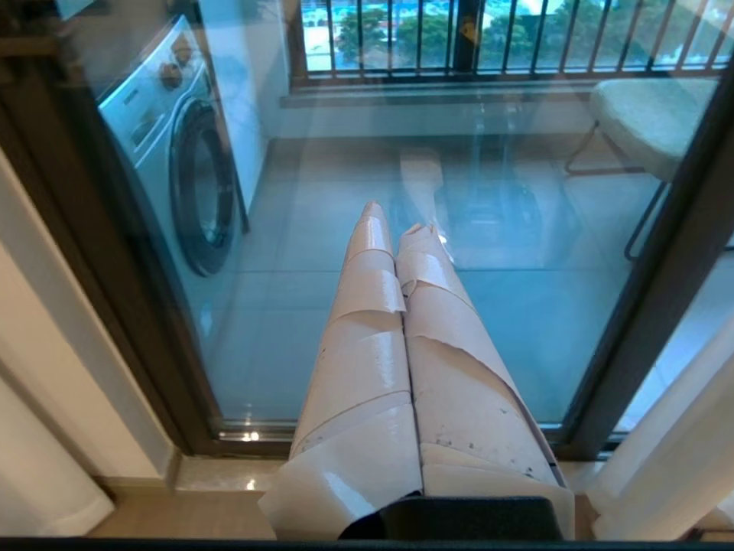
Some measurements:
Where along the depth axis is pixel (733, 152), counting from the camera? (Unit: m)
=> 0.683 m.
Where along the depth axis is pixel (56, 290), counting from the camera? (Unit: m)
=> 0.721 m.
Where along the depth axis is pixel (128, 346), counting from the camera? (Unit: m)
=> 0.890 m.
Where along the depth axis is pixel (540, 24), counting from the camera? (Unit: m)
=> 0.588 m.
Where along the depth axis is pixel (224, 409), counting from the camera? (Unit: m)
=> 1.150 m.
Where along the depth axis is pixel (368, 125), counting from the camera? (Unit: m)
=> 0.675 m.
